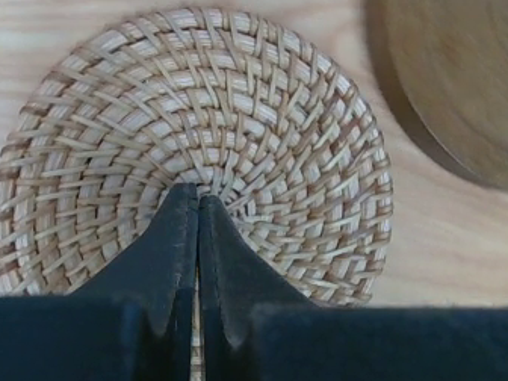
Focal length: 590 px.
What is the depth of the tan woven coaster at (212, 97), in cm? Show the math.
True size: about 10.4 cm
Opposite edges: (5, 148), (388, 159)
Apparent size = sqrt((388 - 5)^2 + (159 - 148)^2) = 383 px
Depth = focal length * true size / apparent size = 590 * 10.4 / 383 = 16.0 cm
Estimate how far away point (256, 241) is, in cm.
16.3
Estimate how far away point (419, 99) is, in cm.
16.4
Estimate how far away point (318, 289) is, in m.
0.166
